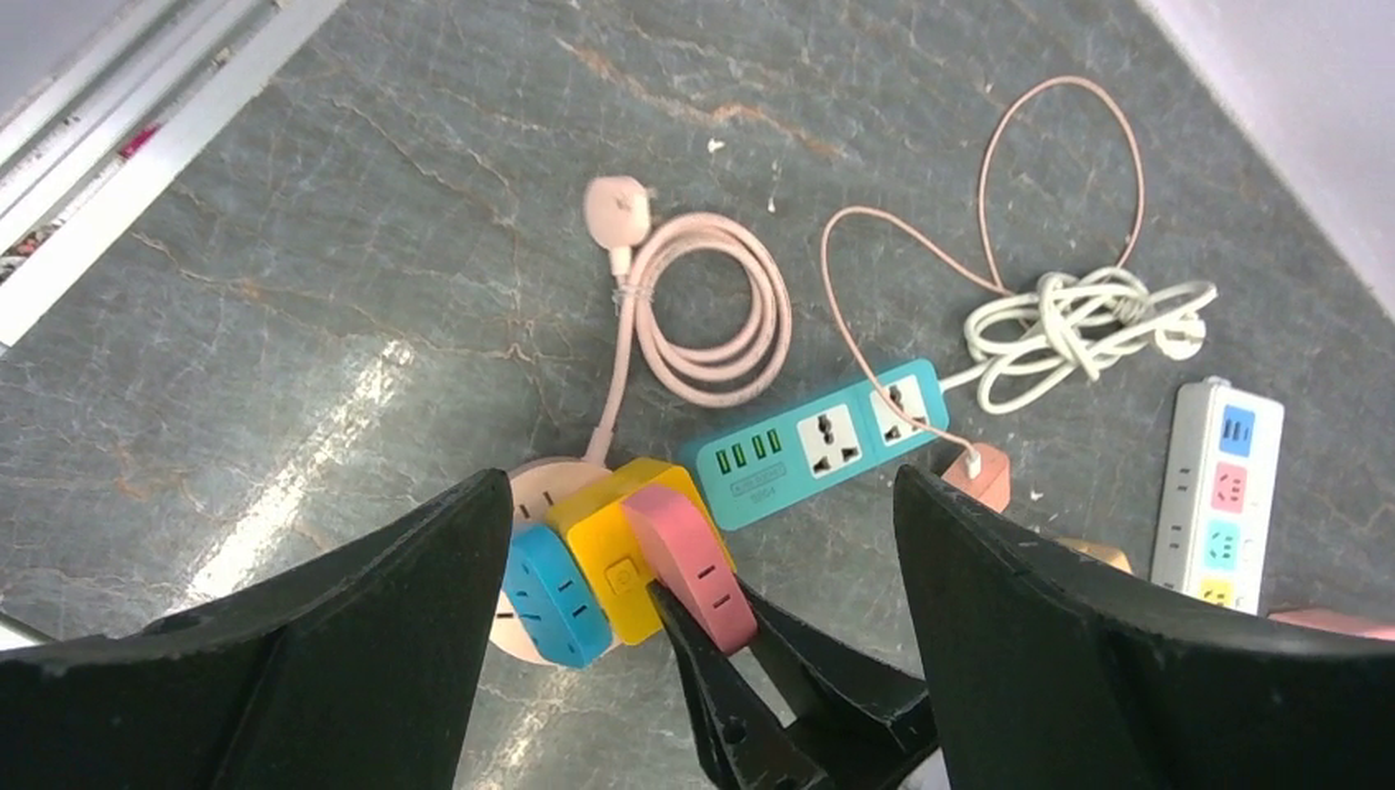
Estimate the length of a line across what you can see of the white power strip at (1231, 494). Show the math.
Actual size ≈ 8.3 cm
Edge pixels: (1165, 485), (1272, 501)
Size in the image = √((1272 − 1165)² + (501 − 485)²) = 108 px
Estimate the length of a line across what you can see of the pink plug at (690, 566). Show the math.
Actual size ≈ 6.8 cm
Edge pixels: (647, 485), (736, 650)
Size in the image = √((736 − 647)² + (650 − 485)²) = 187 px
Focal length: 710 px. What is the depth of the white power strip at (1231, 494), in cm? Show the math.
Distance from the camera = focal length × actual size ÷ size in the image = 710 × 8.3 ÷ 108 = 54.6 cm
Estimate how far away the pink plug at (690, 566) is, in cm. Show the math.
Distance from the camera = focal length × actual size ÷ size in the image = 710 × 6.8 ÷ 187 = 25.8 cm
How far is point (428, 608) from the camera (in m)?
0.105
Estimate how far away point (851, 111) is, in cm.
43.8
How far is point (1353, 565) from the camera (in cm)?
60.4
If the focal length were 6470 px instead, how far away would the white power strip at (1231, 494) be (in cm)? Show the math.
Distance from the camera = focal length × actual size ÷ size in the image = 6470 × 8.3 ÷ 108 = 497.2 cm
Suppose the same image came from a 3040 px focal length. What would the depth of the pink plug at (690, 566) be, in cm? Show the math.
Distance from the camera = focal length × actual size ÷ size in the image = 3040 × 6.8 ÷ 187 = 110.5 cm
